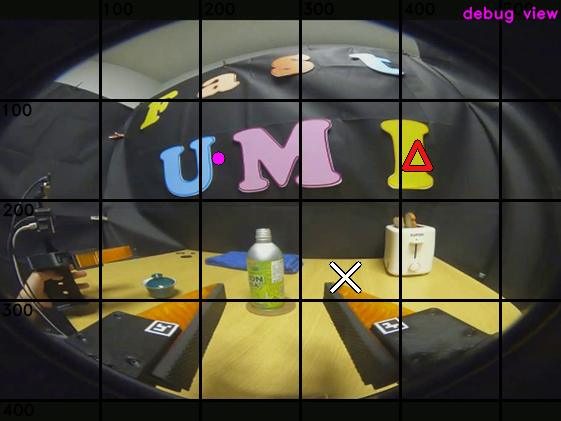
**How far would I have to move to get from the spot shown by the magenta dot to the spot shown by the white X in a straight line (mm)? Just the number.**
657

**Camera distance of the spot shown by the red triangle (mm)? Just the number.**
488

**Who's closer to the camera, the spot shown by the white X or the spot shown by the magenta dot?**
spot shown by the white X

